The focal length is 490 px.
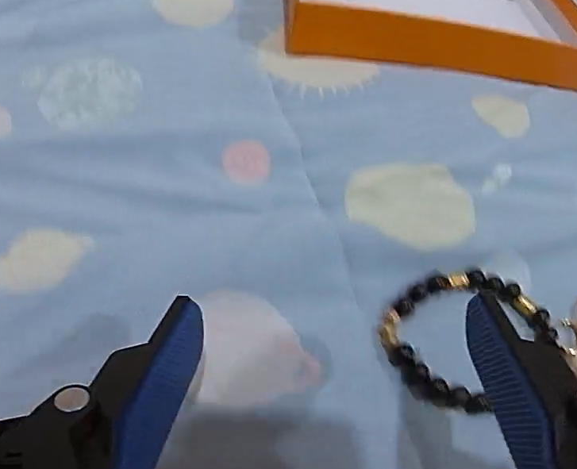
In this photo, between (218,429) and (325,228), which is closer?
(218,429)

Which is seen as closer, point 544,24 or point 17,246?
point 17,246

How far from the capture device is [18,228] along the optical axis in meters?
0.170

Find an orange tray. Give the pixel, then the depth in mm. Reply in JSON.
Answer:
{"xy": [451, 41], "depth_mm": 234}

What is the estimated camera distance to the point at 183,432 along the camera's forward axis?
0.139 meters

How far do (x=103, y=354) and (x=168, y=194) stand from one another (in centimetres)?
6.8

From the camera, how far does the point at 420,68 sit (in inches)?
9.73

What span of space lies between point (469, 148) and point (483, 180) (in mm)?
20

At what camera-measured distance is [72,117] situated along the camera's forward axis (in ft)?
0.663

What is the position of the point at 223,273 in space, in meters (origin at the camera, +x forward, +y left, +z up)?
(0.171, 0.023, -0.014)

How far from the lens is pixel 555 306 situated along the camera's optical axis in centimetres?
17.4

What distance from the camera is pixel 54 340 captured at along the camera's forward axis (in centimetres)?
14.9

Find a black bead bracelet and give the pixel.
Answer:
(427, 339)

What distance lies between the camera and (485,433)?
14.6cm

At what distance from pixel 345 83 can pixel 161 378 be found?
18.2 centimetres

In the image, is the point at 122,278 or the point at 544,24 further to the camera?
the point at 544,24

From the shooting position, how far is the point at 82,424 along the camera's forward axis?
0.073 metres

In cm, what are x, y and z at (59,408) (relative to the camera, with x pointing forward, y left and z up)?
(7.5, 4.0, -3.1)

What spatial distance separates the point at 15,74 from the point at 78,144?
0.068 m
